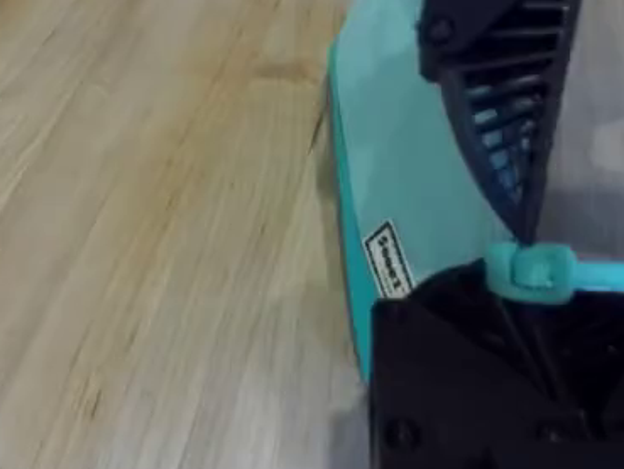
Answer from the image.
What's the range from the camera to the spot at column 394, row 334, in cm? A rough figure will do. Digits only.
15

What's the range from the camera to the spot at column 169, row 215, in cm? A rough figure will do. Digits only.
31

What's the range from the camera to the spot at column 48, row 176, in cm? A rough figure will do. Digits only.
32

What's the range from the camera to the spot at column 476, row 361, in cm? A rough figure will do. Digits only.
14

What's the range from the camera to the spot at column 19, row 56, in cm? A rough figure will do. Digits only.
37

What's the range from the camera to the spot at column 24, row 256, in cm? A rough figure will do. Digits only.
30

